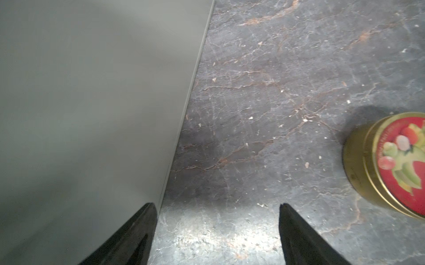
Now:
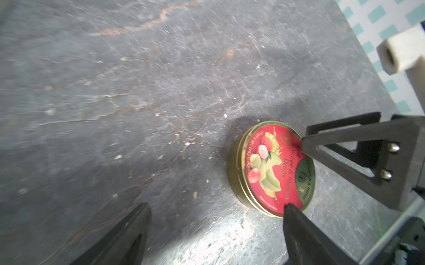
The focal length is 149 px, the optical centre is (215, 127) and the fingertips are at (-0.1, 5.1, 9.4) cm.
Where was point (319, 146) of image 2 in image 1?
out of view
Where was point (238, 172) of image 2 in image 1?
[364, 155]
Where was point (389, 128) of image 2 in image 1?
out of view
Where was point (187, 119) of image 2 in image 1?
[307, 99]
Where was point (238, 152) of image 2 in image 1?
[368, 136]
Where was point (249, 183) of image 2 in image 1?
[379, 167]
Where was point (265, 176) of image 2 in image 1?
[401, 168]
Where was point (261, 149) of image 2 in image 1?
[401, 140]
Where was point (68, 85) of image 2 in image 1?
[224, 62]
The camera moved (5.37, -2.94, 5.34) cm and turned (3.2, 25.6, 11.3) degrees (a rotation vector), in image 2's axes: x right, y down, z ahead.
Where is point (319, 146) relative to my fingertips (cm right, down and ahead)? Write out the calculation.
Match in image 1: out of view, so can't triangulate
Depth by eye ≈ 15.6 cm
Right of the camera ≈ 10.9 cm
Down from the camera ≈ 1.8 cm
Offset = (right, down, depth) - fingertips = (10.9, 1.8, 15.6) - (-0.1, 5.1, 9.4) = (11.0, -3.3, 6.2) cm
Between the fingers? no
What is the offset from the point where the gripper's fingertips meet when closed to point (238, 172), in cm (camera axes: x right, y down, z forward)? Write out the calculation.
Match in image 1: (364, 155)
Lens distortion: small
Corrected for the turn = (364, 155) rotated by (-3.2, -25.6, -11.3) degrees = (271, 139)
Parallax in x = 271 - 238 = 33 px
Pixels from centre = 271 - 215 = 56 px
Depth = (focal length * move right - pixels from centre * move ahead) / parallax = (149 * 5.37 - 56 * 5.34) / 33 = (800.13 - 299.04) / 33 = 501.09 / 33 = 15.2 cm
Right of the camera ≈ 2.4 cm
Down from the camera ≈ 4.3 cm
Offset = (right, down, depth) - fingertips = (2.4, 4.3, 15.2) - (-0.1, 5.1, 9.4) = (2.5, -0.8, 5.8) cm
Between the fingers? no
